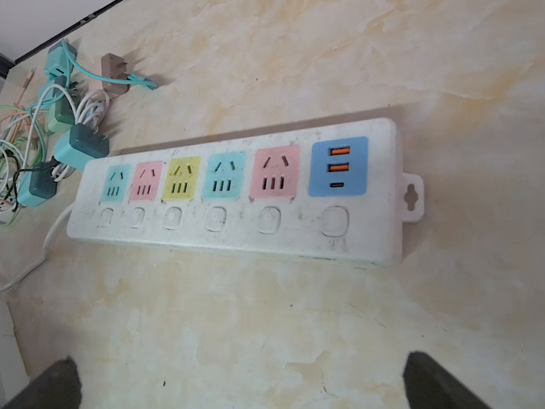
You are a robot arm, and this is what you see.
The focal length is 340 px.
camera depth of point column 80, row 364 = 29.8 centimetres
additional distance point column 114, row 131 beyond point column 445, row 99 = 16.6 centimetres
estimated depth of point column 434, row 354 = 18.3 centimetres
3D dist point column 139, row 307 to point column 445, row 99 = 27.2 centimetres
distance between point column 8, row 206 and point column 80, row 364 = 26.9 centimetres
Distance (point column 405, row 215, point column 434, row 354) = 6.7 centimetres
